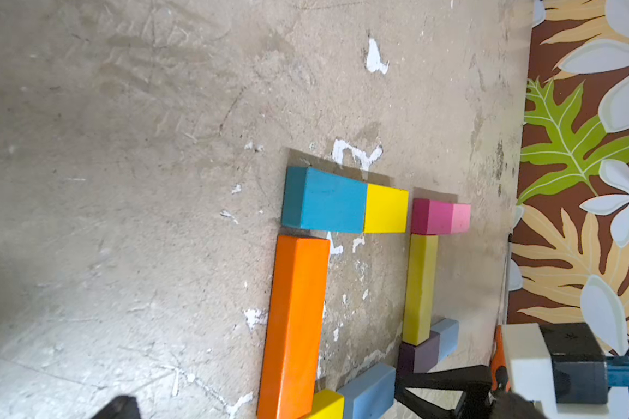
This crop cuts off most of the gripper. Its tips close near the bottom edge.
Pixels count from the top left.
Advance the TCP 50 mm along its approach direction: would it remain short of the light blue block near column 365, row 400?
yes
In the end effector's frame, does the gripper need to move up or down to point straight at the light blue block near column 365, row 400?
down
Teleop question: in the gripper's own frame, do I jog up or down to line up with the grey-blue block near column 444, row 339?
down
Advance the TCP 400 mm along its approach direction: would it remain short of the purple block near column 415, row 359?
no
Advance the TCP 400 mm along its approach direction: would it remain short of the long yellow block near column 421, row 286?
no
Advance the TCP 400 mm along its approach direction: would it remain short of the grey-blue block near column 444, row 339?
no
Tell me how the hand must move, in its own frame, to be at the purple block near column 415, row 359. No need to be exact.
0.08 m right; 0.16 m down; 0.16 m forward
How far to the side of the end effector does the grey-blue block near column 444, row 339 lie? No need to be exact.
0.12 m right
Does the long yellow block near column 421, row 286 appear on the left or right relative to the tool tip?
right
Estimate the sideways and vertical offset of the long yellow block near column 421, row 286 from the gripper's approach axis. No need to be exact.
0.08 m right; 0.11 m down
